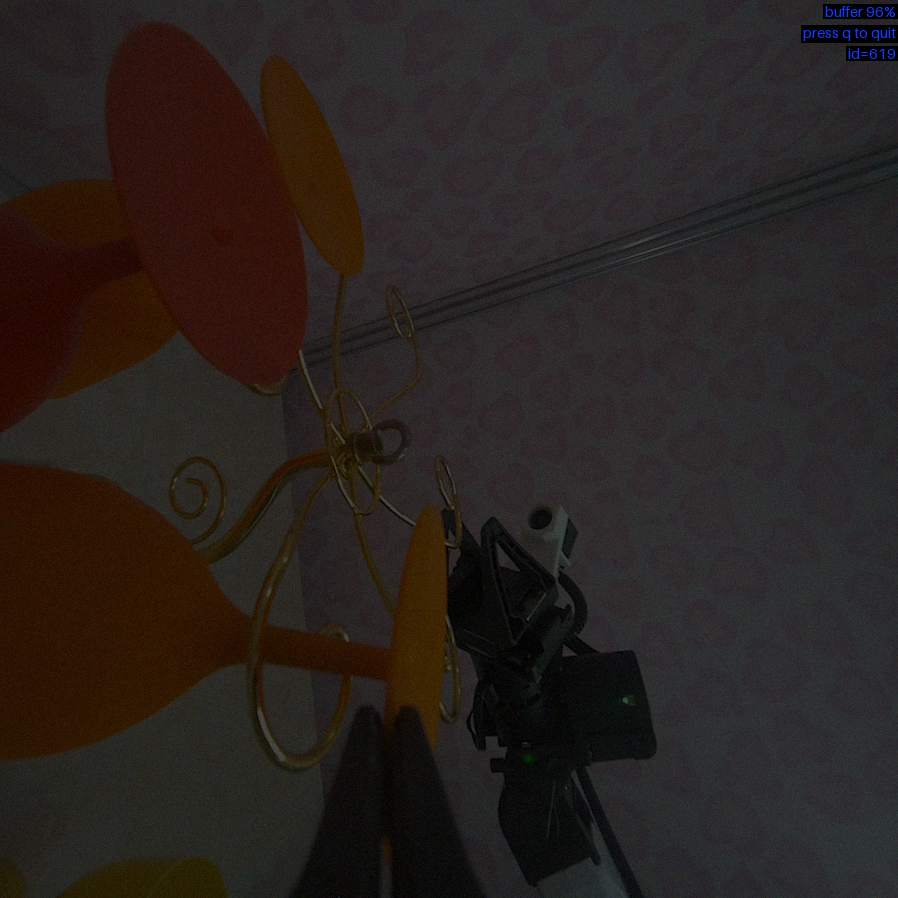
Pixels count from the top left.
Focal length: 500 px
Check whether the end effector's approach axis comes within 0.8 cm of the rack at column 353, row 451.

No.

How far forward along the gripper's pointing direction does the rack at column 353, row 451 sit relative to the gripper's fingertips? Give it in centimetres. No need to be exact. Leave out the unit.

14

